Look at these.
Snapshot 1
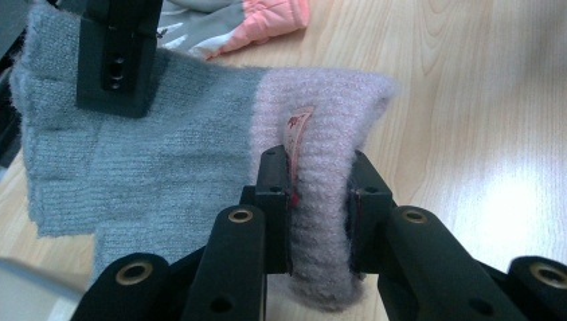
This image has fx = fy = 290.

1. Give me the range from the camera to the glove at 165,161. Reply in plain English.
The glove at 165,161 has a depth from the camera of 110 mm.
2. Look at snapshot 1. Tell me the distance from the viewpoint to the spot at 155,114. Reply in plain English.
The depth at the spot at 155,114 is 115 mm.
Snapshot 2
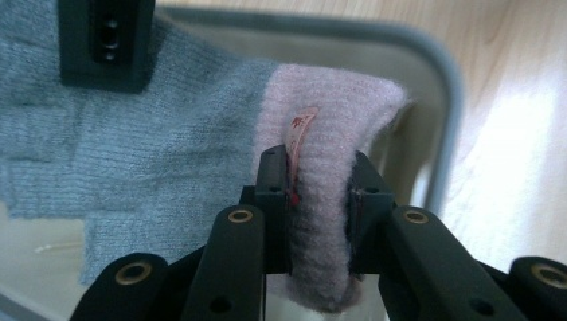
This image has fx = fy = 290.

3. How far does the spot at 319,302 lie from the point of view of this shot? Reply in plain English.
The camera is separated from the spot at 319,302 by 88 mm.
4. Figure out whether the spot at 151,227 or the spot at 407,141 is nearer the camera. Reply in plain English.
Between the spot at 407,141 and the spot at 151,227, the one more in the foreground is the spot at 151,227.
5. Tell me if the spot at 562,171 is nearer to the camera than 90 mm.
no
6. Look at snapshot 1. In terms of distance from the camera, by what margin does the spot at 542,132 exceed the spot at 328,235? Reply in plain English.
Along the depth axis, the spot at 542,132 lies beyond the spot at 328,235 by 135 mm.
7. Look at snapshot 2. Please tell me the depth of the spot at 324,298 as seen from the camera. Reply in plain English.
The range from the camera to the spot at 324,298 is 87 mm.
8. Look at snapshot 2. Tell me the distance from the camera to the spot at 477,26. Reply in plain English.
The estimated depth of the spot at 477,26 from the camera is 210 mm.
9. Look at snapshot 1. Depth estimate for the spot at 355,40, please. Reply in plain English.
The z-distance from the camera to the spot at 355,40 is 303 mm.
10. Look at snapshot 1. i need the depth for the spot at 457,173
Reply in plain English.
The distance between the camera and the spot at 457,173 comes out to 225 mm.
